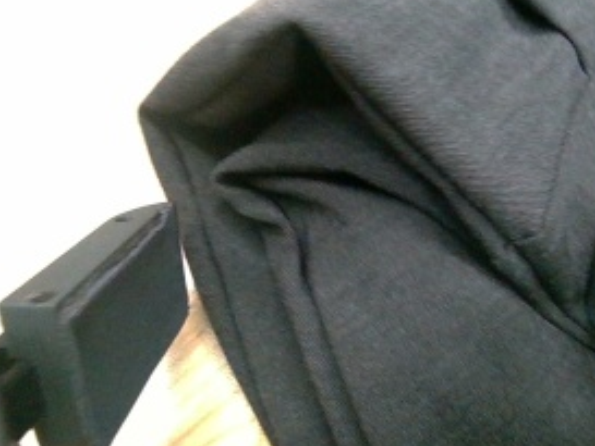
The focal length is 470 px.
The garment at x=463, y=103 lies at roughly 100 mm from the camera.
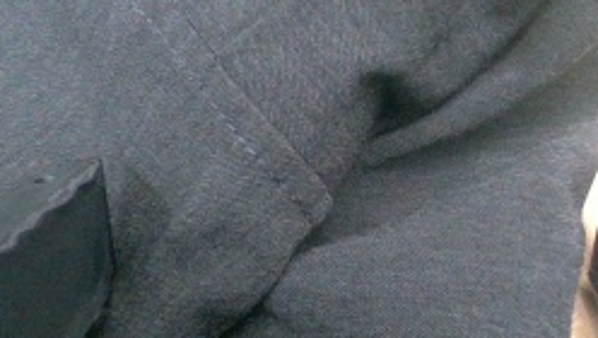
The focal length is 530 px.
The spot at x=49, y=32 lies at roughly 112 mm from the camera.
